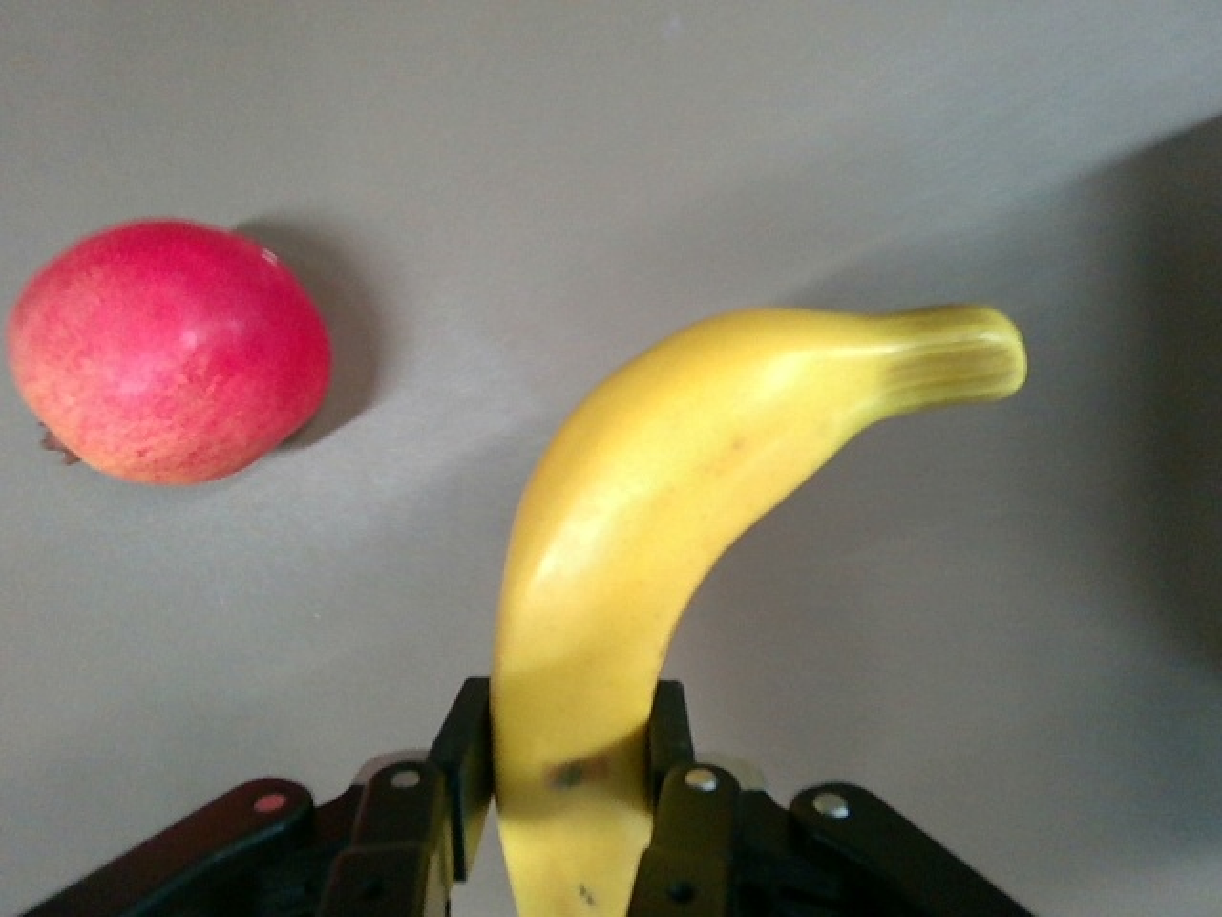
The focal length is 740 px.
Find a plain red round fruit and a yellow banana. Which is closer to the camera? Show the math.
Plain red round fruit: pixel (168, 350), depth ≈ 18.4 cm
Yellow banana: pixel (716, 449), depth ≈ 12.4 cm
Comparison: 12.4 < 18.4
Closer to the camera: yellow banana
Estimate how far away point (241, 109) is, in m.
0.240
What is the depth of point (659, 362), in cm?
13.0
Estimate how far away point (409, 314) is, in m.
0.248
